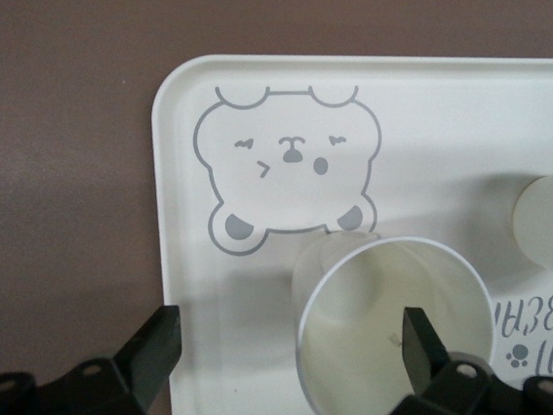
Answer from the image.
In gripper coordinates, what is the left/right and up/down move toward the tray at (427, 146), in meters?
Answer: Go 0.08 meters to the right and 0.08 meters up.
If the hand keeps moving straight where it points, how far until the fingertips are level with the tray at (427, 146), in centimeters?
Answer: About 7 centimeters.
